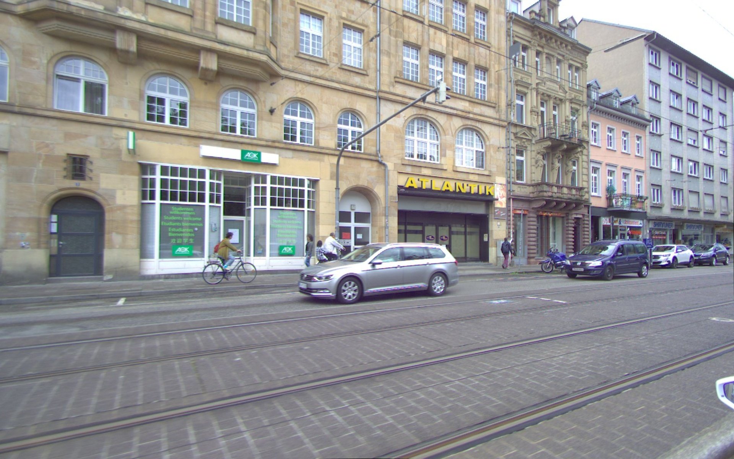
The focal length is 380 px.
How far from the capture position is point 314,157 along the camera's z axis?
16947 mm

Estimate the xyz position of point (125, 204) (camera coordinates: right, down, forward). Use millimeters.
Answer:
(-8614, -958, 13287)

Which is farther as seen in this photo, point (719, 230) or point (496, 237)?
point (719, 230)

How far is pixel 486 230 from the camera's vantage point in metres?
22.9

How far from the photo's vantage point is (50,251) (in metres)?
12.5

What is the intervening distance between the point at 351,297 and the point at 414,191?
460 inches

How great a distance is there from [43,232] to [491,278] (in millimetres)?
15676

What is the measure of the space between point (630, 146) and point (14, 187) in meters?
38.8

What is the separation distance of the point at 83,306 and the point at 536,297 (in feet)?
34.2

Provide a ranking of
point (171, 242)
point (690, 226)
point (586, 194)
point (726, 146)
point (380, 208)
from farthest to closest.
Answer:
point (726, 146), point (690, 226), point (586, 194), point (380, 208), point (171, 242)

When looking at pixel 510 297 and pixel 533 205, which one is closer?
pixel 510 297

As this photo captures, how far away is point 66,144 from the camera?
1247 centimetres

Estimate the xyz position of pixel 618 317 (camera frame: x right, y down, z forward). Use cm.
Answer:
(444, 145, 670)

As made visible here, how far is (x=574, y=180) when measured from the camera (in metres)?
27.6

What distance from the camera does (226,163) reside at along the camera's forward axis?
49.2 feet

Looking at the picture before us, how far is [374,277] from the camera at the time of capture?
30.9ft

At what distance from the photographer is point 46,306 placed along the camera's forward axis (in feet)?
28.3

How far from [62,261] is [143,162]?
13.5 feet

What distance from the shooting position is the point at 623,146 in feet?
102

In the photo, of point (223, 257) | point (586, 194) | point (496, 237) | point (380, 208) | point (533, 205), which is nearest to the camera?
point (223, 257)

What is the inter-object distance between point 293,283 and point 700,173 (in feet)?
149

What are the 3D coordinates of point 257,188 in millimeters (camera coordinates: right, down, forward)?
(-4687, -1758, 15738)
